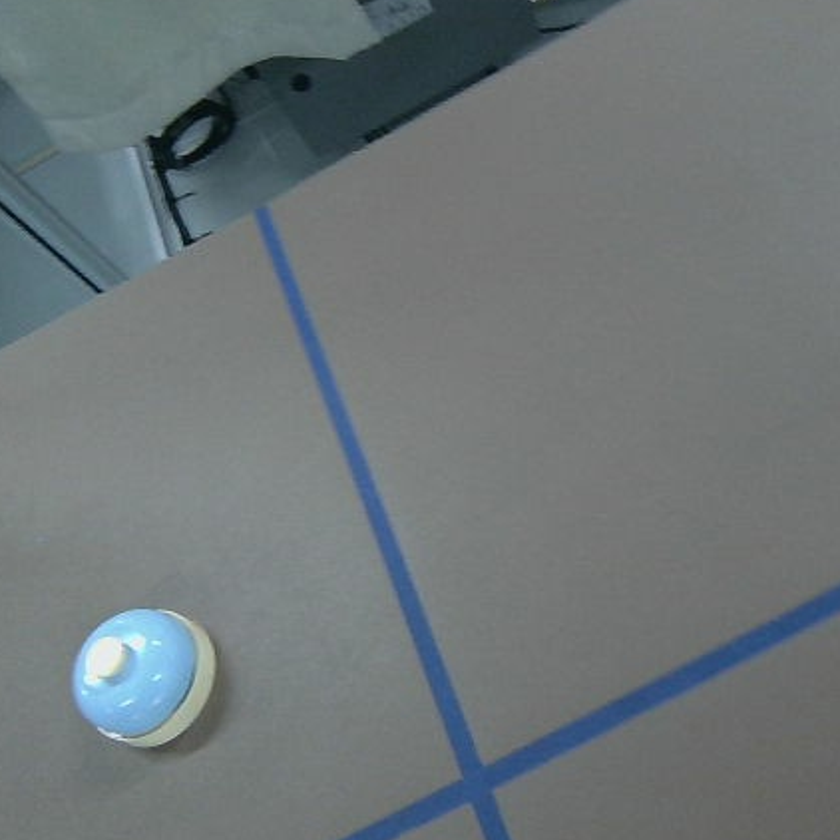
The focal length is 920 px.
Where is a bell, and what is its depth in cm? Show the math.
Position in the image: (144, 677)
Edges: (72, 679), (215, 679)
Apparent span = 215 - 72 = 143 px
True span: about 6.4 cm
Distance = focal length * true span / apparent span = 920 * 6.4 / 143 = 41.2 cm
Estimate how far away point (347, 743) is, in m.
0.411
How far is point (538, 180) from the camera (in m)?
0.587
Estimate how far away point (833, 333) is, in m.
0.452
